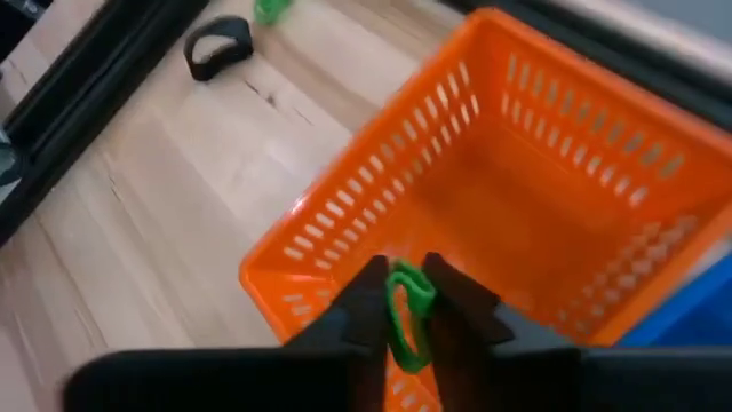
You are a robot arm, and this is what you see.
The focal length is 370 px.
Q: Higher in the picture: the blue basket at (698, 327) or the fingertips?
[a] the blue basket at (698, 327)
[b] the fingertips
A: b
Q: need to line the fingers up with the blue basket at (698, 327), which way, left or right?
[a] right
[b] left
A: a
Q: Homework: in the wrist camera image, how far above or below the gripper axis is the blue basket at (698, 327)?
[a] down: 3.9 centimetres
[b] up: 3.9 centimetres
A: a
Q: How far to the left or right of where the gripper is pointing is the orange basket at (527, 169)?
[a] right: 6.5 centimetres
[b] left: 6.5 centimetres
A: a
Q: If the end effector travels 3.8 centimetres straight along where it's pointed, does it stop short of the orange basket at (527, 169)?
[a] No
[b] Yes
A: b
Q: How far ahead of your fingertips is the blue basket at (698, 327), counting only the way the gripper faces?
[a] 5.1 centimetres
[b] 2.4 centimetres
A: b
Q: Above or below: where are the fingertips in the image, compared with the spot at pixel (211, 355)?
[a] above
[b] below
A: a
